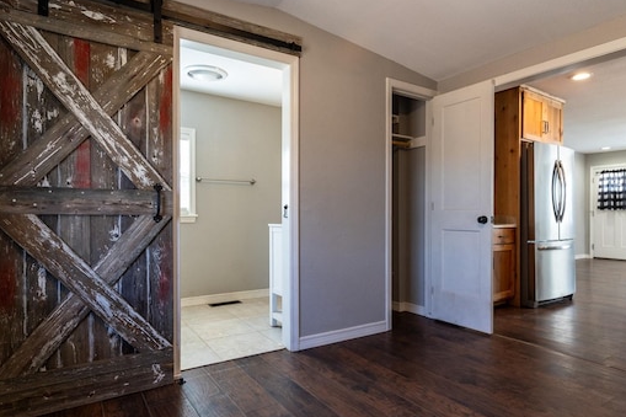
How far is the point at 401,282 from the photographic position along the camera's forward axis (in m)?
3.94

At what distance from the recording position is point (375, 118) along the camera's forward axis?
126 inches

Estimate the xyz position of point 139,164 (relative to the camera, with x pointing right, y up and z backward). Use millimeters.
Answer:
(-987, 250, -2124)

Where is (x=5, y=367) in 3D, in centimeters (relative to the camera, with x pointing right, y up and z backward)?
(-149, -77, -178)

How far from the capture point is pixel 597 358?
260 centimetres

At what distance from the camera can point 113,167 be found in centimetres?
207

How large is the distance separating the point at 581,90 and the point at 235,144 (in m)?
4.01

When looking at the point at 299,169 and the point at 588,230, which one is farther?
the point at 588,230

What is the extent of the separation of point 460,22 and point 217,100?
9.09 feet

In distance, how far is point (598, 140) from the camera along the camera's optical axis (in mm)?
7230

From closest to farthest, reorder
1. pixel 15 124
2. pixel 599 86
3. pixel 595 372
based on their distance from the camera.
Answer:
pixel 15 124, pixel 595 372, pixel 599 86

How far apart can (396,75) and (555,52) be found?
1166 millimetres

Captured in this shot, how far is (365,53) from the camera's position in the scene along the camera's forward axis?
3.14 metres

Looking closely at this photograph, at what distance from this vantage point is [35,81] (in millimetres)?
1894

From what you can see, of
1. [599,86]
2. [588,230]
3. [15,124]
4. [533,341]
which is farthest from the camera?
[588,230]

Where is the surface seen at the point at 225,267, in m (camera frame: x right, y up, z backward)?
(-1.04, -0.70, -4.42)

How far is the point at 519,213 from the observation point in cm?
424

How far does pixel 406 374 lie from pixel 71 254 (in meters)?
2.05

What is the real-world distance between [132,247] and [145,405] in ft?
2.76

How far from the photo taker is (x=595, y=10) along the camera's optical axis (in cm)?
240

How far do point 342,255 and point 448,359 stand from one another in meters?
1.05

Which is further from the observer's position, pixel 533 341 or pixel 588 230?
pixel 588 230

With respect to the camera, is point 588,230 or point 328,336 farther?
point 588,230
